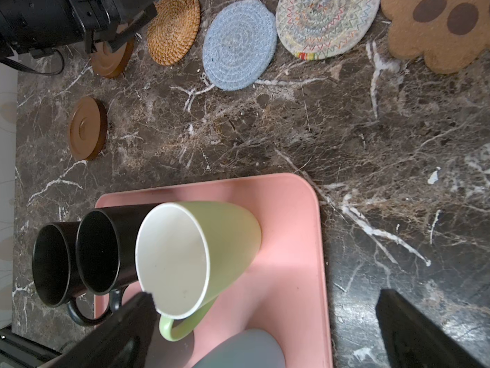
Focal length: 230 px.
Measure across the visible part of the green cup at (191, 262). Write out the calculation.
Actual size ≈ 8.6 cm
Edge pixels: (143, 220), (224, 290)
Size in pixels = sqrt((224 - 143)^2 + (290 - 220)^2) = 107 px
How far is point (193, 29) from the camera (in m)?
0.322
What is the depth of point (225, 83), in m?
0.292
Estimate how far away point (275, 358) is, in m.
0.227
